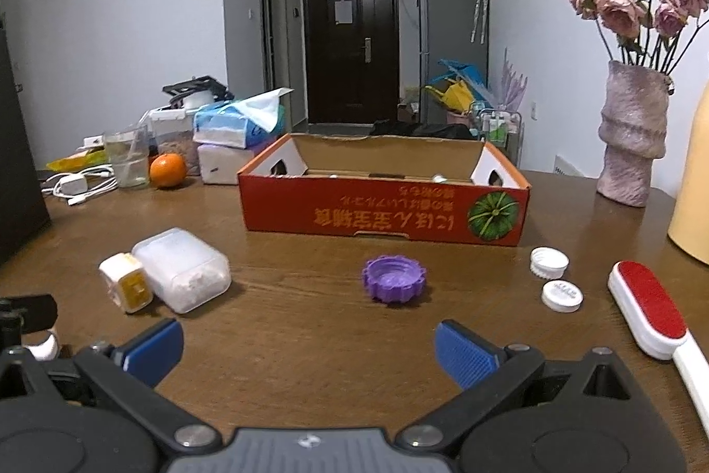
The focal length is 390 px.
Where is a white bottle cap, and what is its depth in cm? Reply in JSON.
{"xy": [559, 295], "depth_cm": 29.7}
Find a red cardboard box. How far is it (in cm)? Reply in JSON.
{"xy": [308, 182], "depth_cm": 41.6}
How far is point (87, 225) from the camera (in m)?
0.505
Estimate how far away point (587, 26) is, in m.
0.984
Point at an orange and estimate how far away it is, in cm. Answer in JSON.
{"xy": [169, 168], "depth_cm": 60.7}
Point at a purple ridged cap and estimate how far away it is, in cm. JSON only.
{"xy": [394, 279], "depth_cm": 33.1}
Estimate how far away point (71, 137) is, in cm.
319.0
